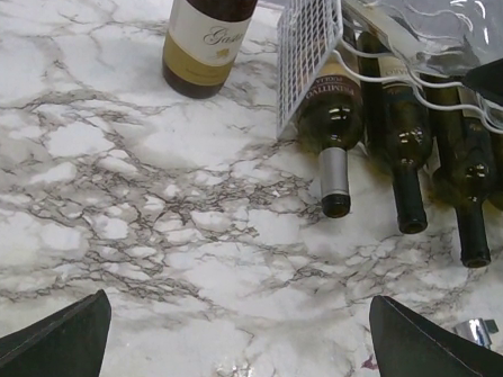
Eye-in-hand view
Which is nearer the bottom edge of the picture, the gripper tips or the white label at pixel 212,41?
The gripper tips are nearer the bottom of the picture than the white label at pixel 212,41.
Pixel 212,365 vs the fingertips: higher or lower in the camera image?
Pixel 212,365 is lower in the camera image.
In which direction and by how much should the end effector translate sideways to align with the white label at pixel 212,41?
Maybe 1.5 inches to the left.
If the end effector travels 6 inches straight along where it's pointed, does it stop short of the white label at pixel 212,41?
yes
